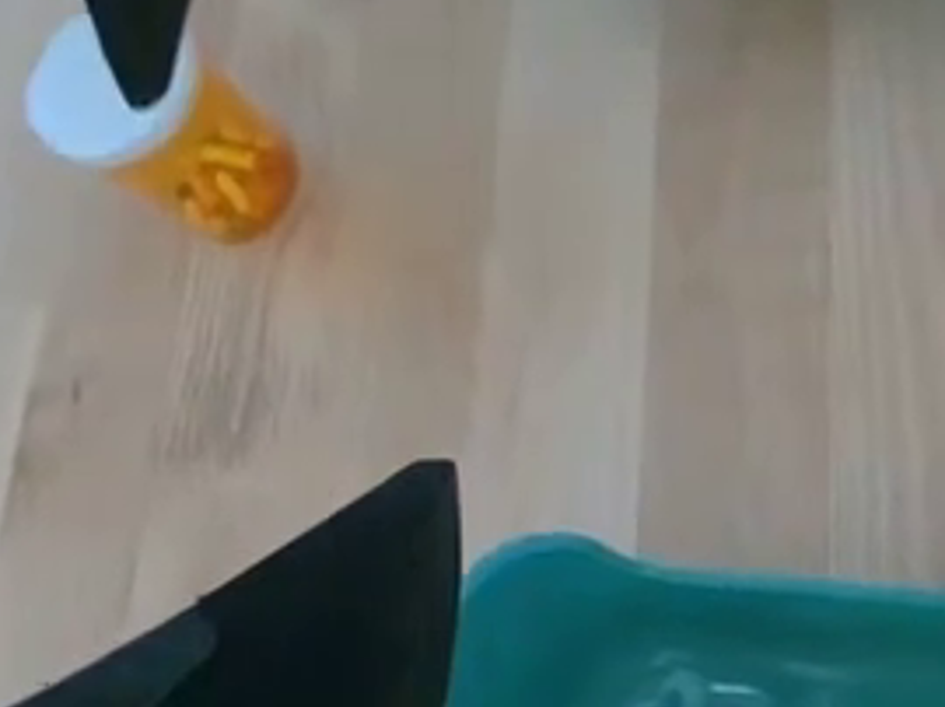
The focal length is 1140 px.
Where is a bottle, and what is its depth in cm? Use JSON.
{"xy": [194, 148], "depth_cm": 29.1}
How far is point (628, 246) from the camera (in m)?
0.30
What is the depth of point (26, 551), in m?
0.32
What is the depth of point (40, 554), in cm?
31.7
